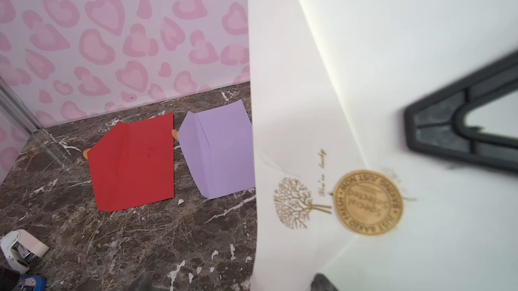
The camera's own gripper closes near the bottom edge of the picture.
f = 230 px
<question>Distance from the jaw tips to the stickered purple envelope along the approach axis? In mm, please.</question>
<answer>Around 365 millimetres.</answer>
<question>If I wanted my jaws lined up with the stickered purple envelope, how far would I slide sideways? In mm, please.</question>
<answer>29 millimetres to the left.</answer>
